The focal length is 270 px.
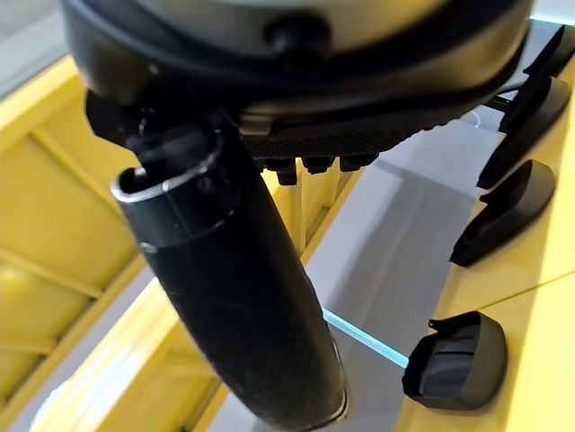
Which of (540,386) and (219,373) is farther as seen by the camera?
(540,386)

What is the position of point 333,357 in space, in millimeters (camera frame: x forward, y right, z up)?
(93, 15, -46)

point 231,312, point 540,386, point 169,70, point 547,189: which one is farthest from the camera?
point 547,189

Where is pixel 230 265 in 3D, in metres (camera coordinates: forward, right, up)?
(0.062, -0.014, -0.010)

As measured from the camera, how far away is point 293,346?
0.257ft

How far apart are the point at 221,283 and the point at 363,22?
0.191 feet

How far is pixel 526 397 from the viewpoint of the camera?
273 millimetres

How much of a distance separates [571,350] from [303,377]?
1.037 ft

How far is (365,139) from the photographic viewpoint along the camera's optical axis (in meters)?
0.070

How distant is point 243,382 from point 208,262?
44 millimetres

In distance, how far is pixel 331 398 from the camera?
0.313ft

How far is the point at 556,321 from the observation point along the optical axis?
0.283 m

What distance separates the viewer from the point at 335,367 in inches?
3.70

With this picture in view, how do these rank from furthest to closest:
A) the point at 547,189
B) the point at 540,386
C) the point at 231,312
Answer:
the point at 547,189 > the point at 540,386 > the point at 231,312

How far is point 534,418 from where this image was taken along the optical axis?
0.251 m

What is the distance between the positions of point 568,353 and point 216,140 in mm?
367

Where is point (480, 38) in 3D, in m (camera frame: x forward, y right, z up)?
(0.048, 0.034, 0.033)

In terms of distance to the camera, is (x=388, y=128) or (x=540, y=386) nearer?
(x=388, y=128)

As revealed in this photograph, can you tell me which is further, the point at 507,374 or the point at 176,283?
the point at 507,374

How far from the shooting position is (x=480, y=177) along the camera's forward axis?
699 millimetres

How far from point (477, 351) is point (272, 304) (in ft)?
1.216

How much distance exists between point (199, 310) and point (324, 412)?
0.211ft

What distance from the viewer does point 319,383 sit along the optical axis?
8.9 centimetres
